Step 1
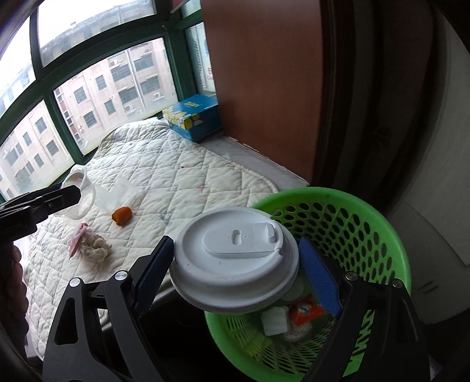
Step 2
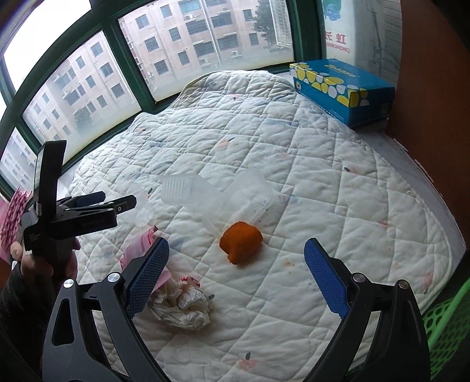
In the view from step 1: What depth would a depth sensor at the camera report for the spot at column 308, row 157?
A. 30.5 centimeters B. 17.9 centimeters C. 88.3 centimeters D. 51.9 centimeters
A
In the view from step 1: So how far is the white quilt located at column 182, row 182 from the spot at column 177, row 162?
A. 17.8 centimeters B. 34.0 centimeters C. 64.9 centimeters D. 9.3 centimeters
D
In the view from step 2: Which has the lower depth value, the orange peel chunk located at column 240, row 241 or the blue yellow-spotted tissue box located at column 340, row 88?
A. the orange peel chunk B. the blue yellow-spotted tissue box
A
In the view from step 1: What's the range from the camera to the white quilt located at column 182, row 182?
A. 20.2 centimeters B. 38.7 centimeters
B
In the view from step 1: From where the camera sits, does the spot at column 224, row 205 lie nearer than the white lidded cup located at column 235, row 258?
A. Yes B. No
B
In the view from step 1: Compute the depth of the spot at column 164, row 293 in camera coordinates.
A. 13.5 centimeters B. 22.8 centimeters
B
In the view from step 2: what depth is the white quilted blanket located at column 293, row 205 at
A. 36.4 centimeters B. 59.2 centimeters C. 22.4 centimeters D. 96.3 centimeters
C
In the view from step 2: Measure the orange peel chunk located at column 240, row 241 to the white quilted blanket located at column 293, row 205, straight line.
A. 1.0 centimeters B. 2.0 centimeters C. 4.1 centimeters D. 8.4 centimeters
D
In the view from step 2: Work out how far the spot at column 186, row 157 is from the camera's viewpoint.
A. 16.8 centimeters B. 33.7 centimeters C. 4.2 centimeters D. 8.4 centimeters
B
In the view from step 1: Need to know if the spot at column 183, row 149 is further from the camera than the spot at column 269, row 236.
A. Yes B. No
A
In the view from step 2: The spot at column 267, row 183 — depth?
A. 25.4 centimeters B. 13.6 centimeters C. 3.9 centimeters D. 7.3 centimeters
A
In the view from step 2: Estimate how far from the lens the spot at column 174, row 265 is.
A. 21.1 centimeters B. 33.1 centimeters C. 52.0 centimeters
A
